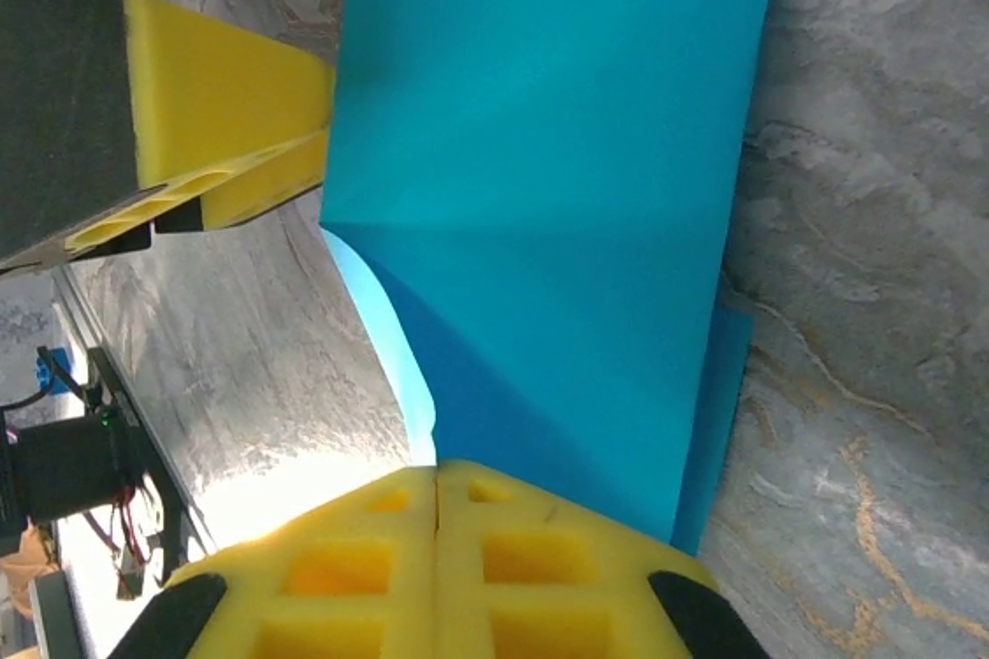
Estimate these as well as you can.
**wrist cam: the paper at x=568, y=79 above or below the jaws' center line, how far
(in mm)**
up by 46 millimetres

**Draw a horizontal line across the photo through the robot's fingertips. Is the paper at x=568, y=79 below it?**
no

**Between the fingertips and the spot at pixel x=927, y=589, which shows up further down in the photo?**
the spot at pixel x=927, y=589

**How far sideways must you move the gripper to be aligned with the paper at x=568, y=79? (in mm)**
right by 23 millimetres

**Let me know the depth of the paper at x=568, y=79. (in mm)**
120 millimetres

